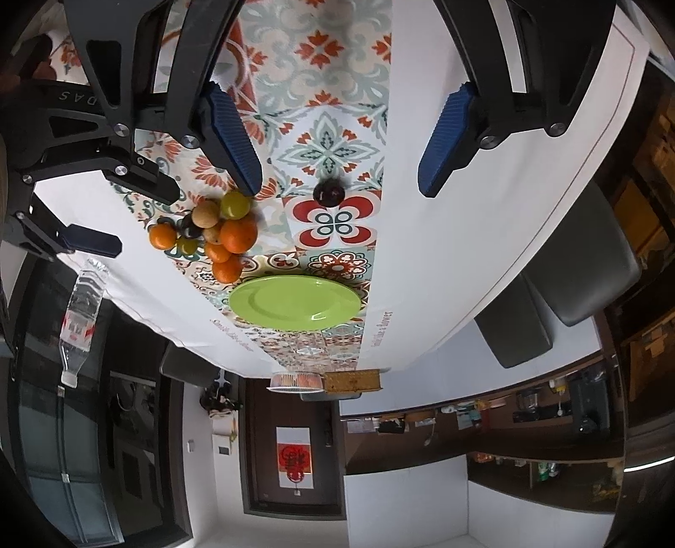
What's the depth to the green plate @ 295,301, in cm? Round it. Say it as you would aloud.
Forty-three centimetres
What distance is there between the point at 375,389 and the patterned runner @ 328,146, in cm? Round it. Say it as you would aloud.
One hundred fourteen centimetres
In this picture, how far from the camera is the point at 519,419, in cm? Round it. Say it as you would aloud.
One hundred thirty centimetres
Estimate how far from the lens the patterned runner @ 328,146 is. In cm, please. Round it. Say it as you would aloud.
Twenty centimetres
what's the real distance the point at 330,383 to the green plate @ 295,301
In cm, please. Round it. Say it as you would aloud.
Eighty-one centimetres
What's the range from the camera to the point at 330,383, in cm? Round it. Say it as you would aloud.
One hundred eight centimetres
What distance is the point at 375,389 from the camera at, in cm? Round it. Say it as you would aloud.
One hundred nine centimetres
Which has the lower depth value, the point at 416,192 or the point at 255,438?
The point at 416,192
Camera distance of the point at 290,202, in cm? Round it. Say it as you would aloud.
Twenty-five centimetres
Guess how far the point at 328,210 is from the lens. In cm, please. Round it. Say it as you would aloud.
Twenty-seven centimetres
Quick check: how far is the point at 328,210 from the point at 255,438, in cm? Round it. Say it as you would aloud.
Two hundred sixty-seven centimetres
